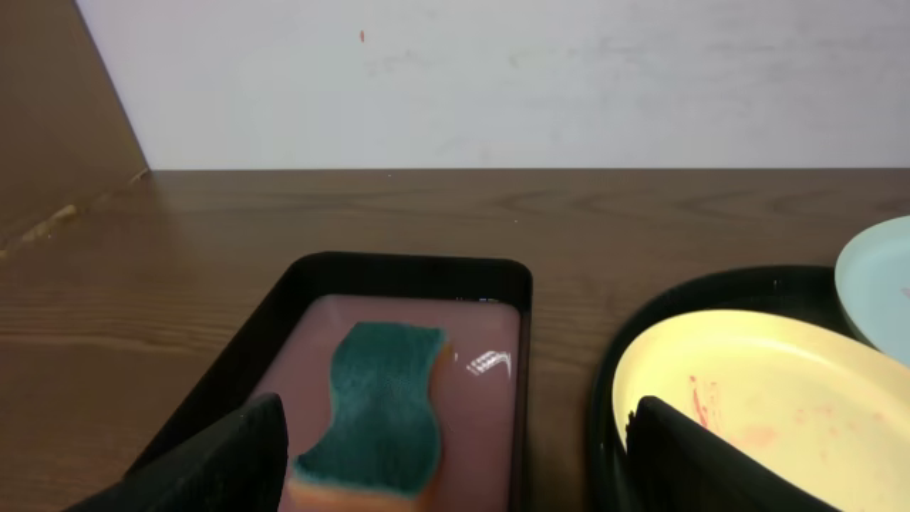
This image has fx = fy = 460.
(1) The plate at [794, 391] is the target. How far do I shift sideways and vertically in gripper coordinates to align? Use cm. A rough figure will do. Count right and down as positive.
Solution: 20, 12
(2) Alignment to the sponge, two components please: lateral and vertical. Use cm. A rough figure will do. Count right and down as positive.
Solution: -4, 12
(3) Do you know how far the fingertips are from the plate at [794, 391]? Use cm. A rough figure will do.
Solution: 28
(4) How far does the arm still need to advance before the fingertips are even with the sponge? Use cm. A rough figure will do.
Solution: 9
